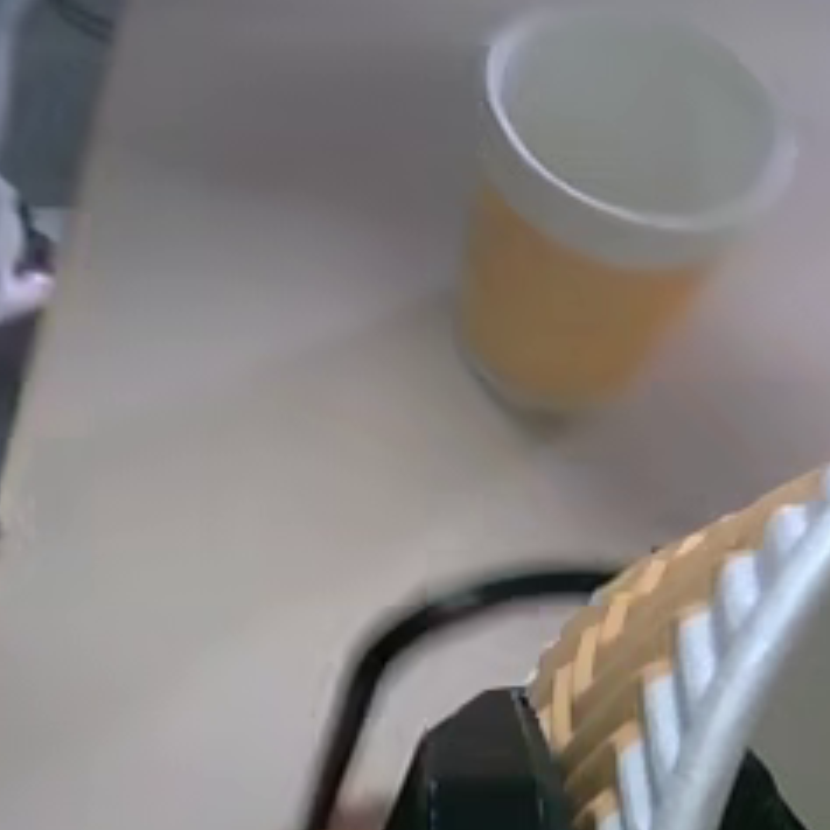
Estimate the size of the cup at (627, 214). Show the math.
Physical span ≈ 9.4 cm
Edges: (609, 393), (648, 20)
Span in the image = √((648 - 609)² + (393 - 20)²) = 375 px
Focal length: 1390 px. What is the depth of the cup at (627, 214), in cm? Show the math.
Depth = focal length × physical span / span in the image = 1390 × 9.4 / 375 = 34.8 cm
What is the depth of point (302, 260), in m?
0.390
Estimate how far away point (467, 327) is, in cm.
37.3
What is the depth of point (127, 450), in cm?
34.8
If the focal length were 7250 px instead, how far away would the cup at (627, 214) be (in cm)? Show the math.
Depth = focal length × physical span / span in the image = 7250 × 9.4 / 375 = 181.7 cm
